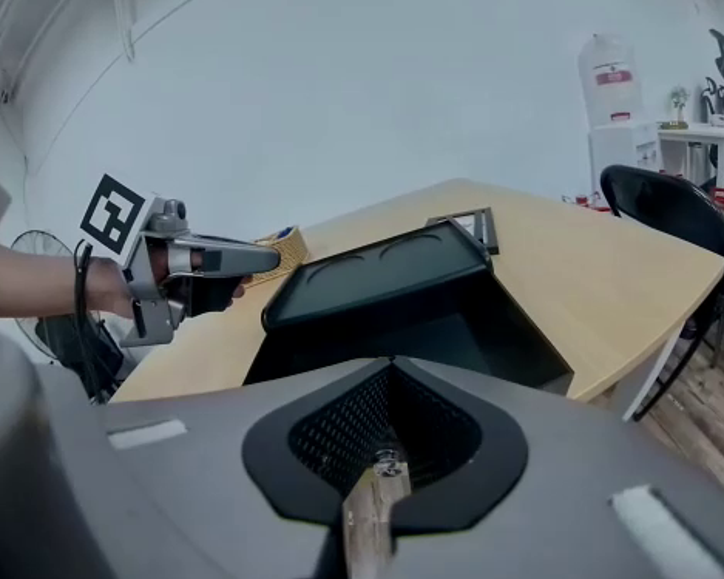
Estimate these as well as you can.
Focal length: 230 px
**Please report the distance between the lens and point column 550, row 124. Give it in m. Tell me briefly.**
0.743 m from the camera.

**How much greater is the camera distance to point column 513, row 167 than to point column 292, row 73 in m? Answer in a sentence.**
That's about 0.166 m.

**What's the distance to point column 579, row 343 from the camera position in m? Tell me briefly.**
0.151 m from the camera.

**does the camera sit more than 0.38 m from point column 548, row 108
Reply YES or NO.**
YES

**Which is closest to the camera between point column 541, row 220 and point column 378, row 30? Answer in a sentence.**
Point column 541, row 220 is closest.

